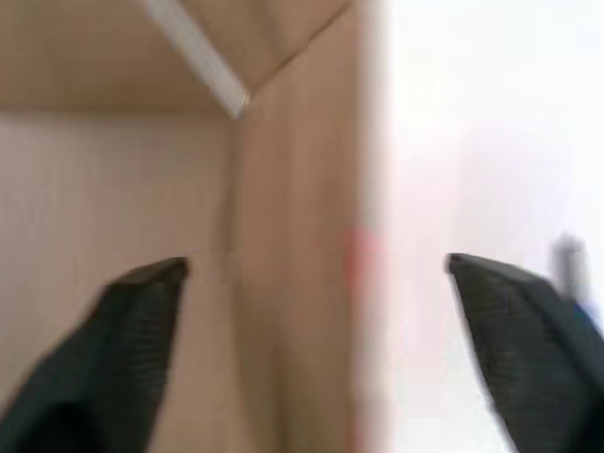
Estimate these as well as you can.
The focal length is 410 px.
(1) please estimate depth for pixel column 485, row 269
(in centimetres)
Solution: 8.5
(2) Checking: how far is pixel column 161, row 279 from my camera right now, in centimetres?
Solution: 8.1
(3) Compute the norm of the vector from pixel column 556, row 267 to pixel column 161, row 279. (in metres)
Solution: 0.191
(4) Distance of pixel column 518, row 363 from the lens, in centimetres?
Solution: 7.0
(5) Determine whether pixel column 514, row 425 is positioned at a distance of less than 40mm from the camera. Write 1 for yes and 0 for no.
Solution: 0
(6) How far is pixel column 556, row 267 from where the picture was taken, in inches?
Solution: 7.7
